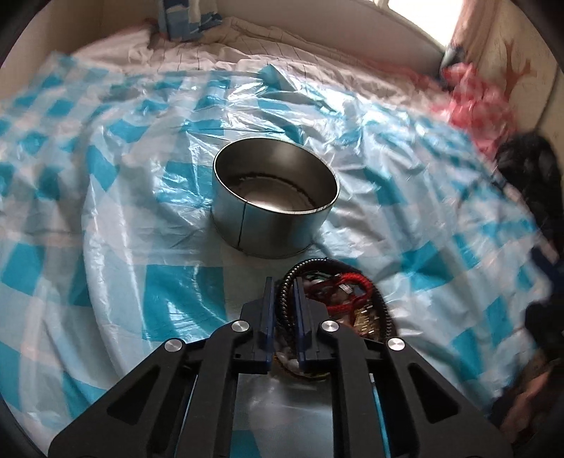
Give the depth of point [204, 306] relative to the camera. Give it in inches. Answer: approx. 5.0 in
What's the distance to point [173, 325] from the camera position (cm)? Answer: approx. 10.9 cm
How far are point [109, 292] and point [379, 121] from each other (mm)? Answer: approx. 518 mm
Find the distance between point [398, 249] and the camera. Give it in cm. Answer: approx. 19.6 cm
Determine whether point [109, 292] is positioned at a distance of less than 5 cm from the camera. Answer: no
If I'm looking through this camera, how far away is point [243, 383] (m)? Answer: approx. 0.094 m
